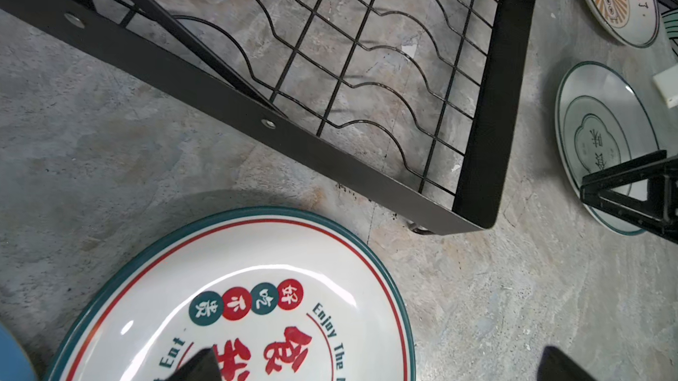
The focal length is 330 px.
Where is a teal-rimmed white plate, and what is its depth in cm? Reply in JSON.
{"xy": [263, 285], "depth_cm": 21.3}
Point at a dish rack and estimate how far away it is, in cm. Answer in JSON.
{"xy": [321, 3], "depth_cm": 26.1}
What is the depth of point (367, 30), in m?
0.28
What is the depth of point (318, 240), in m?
0.22
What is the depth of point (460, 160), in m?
0.31
